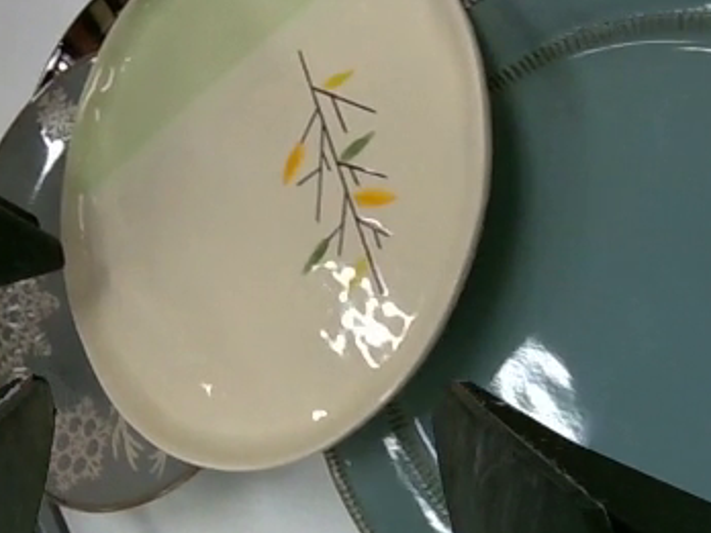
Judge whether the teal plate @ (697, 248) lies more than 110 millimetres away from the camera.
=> Yes
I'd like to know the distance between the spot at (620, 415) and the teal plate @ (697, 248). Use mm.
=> 52 millimetres
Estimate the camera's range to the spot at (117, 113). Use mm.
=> 346 millimetres
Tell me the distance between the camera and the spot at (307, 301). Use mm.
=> 273 millimetres
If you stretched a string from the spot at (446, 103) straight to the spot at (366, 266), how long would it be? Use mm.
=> 56 millimetres
